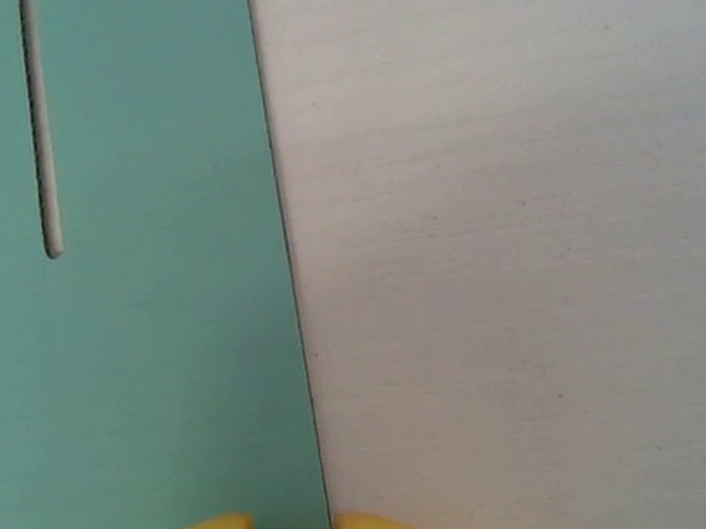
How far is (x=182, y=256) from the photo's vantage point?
93mm

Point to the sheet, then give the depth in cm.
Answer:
[180, 184], 9.4 cm

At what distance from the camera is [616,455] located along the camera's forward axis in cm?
8.3

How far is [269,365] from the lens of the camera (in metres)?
0.089

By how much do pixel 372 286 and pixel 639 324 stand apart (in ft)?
0.108

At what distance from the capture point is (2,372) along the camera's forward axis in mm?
95

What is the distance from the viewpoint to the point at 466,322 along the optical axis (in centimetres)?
8.8

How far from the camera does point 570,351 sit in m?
0.085

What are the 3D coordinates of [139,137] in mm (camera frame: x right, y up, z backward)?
(-31, 18, -96)

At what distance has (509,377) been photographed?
3.40 inches

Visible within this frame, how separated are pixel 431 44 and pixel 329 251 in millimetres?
31

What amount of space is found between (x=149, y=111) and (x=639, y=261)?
0.225 feet

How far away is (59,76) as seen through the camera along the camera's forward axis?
0.324ft

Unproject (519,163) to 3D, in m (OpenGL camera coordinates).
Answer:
(0.021, 0.013, -0.090)

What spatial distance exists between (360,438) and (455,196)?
3.4cm
